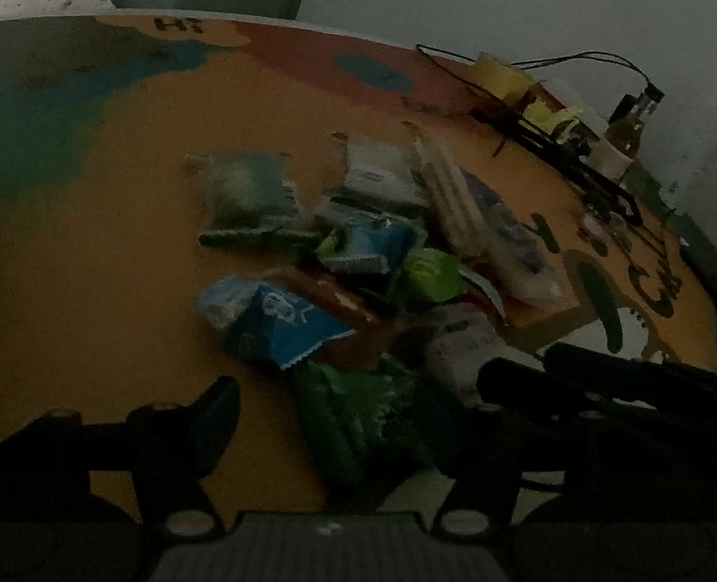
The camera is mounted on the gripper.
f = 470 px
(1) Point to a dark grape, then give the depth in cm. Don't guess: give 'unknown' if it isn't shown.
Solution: unknown
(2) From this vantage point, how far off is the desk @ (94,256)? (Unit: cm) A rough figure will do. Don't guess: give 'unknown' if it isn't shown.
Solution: Somewhere near 19cm.
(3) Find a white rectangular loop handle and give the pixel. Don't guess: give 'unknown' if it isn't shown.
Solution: unknown
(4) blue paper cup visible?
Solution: No
